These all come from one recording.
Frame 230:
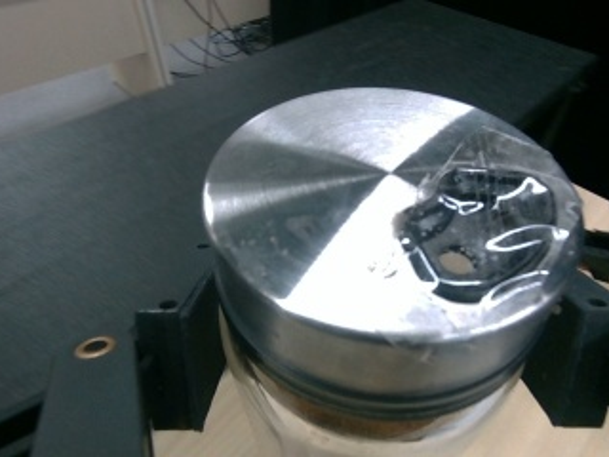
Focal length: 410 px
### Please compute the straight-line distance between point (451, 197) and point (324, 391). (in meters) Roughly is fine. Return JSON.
{"answer_m": 0.04}

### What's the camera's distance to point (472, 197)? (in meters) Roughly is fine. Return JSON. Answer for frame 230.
{"answer_m": 0.07}

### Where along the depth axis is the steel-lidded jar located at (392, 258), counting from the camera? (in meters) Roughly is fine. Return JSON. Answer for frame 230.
{"answer_m": 0.06}

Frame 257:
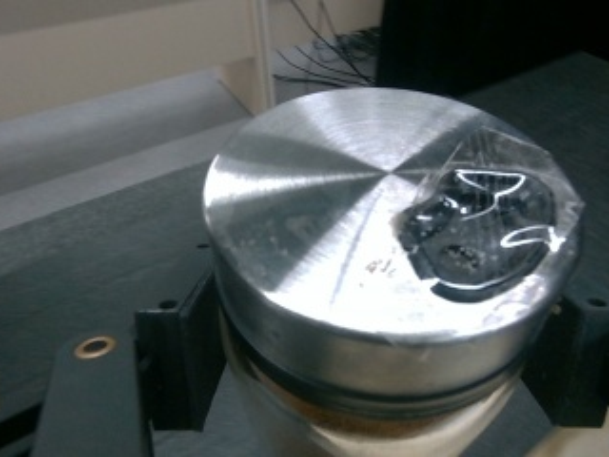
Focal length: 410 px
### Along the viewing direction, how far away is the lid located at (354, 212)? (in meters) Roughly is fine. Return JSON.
{"answer_m": 0.06}

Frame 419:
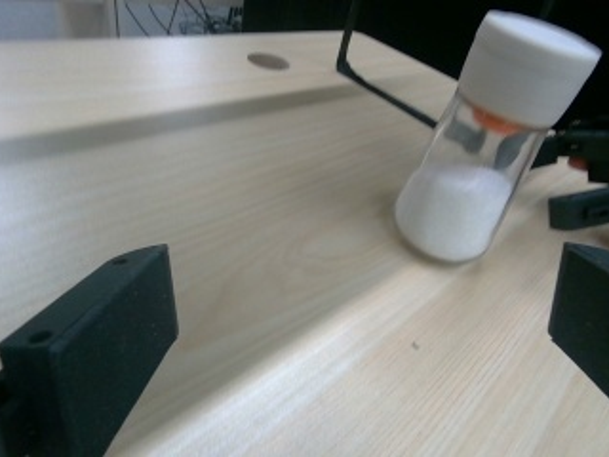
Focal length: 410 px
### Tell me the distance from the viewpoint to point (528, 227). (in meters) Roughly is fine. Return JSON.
{"answer_m": 0.28}

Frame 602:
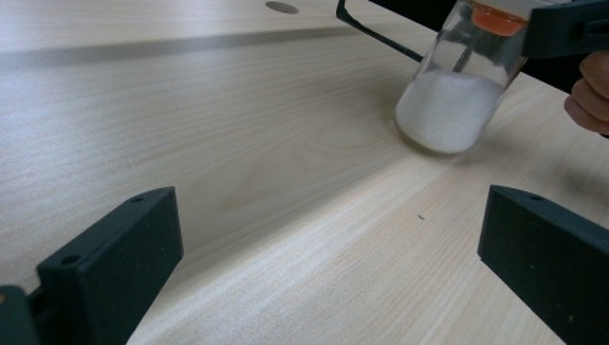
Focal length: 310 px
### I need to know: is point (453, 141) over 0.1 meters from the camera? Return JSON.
{"answer": true}

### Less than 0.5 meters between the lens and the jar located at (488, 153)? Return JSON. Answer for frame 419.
{"answer": true}

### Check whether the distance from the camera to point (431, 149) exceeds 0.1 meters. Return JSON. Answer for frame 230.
{"answer": false}

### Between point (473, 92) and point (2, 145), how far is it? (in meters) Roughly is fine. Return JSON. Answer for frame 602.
{"answer_m": 0.23}

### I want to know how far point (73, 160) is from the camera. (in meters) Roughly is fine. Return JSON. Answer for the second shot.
{"answer_m": 1.65}

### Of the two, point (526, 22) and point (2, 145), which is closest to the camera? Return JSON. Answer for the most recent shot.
{"answer": "point (2, 145)"}

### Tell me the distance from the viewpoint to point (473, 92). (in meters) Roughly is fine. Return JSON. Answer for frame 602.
{"answer_m": 0.18}

